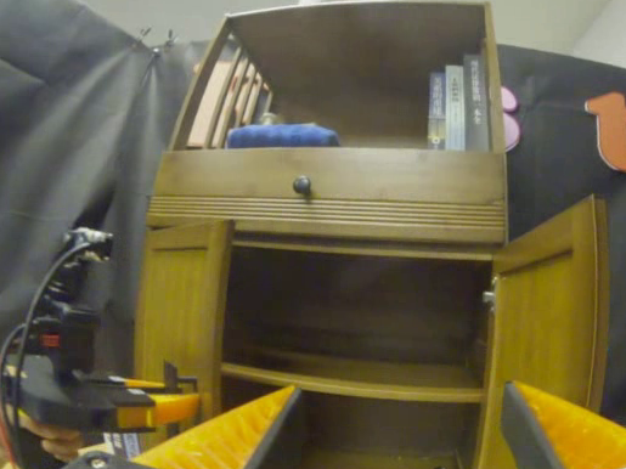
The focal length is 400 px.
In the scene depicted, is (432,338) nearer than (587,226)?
No

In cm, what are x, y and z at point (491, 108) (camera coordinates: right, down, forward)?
(27.8, -23.3, 54.5)

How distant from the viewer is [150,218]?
583 millimetres

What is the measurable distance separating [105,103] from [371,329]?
96.3cm

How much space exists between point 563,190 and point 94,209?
1.151 metres

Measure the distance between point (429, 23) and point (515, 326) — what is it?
27.46 inches

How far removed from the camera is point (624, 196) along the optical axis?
2.456 ft

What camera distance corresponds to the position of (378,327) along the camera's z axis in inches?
32.07

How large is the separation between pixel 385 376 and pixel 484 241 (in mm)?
315

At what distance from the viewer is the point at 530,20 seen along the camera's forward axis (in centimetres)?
201.2

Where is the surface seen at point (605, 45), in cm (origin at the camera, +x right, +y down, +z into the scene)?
(173.9, -138.2, 163.8)

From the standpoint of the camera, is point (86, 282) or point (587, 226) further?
point (86, 282)

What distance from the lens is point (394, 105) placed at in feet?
3.140

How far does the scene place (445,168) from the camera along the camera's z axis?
0.493m

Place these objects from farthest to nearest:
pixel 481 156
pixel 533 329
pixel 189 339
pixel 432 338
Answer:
pixel 432 338, pixel 481 156, pixel 189 339, pixel 533 329

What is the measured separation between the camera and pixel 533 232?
311 mm

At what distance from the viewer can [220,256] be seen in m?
0.406

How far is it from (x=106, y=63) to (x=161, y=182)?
0.660 meters

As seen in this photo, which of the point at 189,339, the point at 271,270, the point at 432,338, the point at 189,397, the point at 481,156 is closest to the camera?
the point at 189,397

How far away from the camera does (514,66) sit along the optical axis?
93.9 cm

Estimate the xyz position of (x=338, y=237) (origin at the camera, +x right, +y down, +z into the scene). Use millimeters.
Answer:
(33, 5, 504)

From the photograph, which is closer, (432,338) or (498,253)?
(498,253)

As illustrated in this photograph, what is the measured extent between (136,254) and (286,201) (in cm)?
58.4
